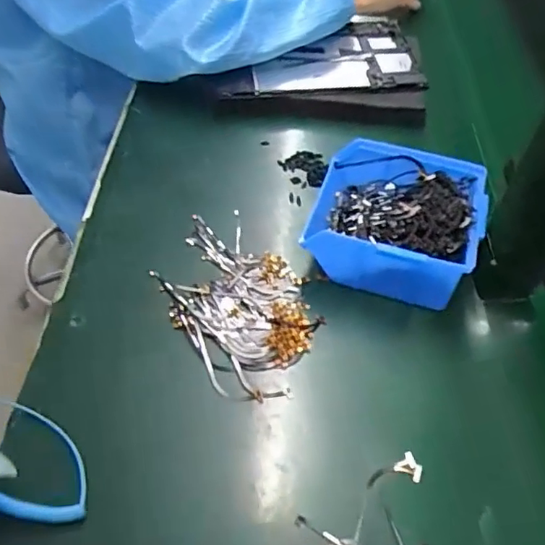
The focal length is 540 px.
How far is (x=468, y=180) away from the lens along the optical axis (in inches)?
18.08

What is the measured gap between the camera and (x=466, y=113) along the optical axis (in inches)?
40.58

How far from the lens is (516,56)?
945 mm

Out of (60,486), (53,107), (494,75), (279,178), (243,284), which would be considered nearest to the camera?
(60,486)

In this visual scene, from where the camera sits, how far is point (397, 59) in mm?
660

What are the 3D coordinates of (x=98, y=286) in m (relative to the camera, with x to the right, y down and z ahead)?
(-0.180, 0.015, 0.563)

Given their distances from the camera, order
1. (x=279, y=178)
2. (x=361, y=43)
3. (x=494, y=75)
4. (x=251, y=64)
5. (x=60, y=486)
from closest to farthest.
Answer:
(x=60, y=486)
(x=279, y=178)
(x=251, y=64)
(x=361, y=43)
(x=494, y=75)

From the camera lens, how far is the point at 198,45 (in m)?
0.592

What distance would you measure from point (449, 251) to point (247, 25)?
1.158 ft

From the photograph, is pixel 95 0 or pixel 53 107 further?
pixel 53 107

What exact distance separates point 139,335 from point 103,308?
0.047 meters

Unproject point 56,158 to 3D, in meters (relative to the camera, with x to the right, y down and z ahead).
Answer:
(-0.336, -0.177, 0.844)

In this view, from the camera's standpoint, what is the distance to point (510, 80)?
97.6 cm

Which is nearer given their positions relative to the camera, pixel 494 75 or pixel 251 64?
pixel 251 64

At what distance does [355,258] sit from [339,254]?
1.3 cm

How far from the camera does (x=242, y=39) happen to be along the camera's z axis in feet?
1.927

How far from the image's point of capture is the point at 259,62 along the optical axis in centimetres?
60.7

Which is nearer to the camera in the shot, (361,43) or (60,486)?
(60,486)

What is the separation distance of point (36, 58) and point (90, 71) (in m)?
0.104

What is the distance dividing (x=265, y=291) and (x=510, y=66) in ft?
2.499

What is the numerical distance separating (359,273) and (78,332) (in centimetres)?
31.6

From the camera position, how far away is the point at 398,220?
44.0 cm

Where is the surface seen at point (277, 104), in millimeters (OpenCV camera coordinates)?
(6, -184, 596)
